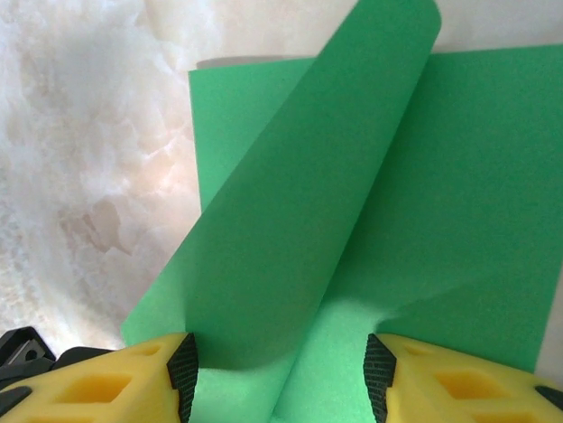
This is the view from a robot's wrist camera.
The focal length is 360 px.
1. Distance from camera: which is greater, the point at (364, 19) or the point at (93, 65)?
the point at (93, 65)
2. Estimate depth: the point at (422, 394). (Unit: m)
about 0.061m
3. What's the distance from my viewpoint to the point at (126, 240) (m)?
about 0.164m
